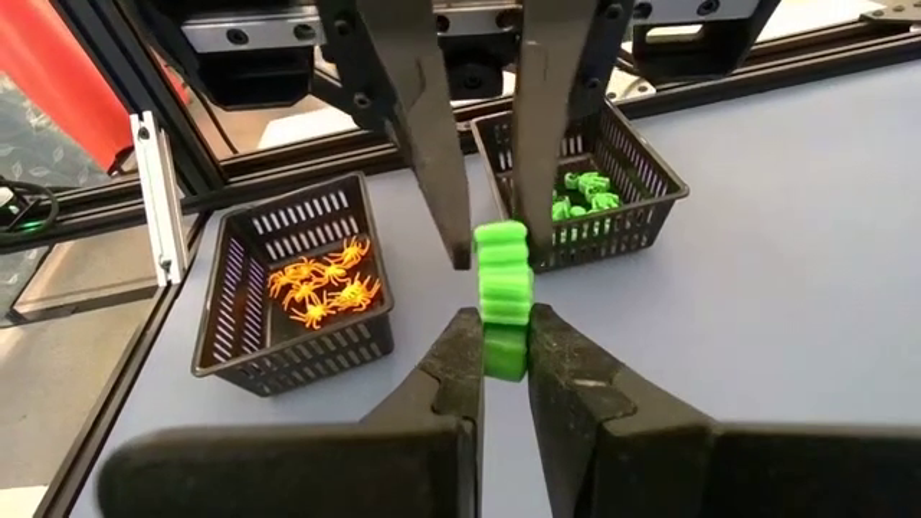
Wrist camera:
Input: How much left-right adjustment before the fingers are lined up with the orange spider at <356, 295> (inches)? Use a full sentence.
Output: Compared with the fingertips, the orange spider at <356, 295> sits off to the side by 3.2 in to the left.
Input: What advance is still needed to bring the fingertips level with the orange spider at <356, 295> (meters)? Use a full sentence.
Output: The axial distance from the jaws to the orange spider at <356, 295> is 0.200 m.
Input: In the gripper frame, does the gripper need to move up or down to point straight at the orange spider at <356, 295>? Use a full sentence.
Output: In gripper coordinates, pointing straight at the orange spider at <356, 295> requires the gripper to move down.
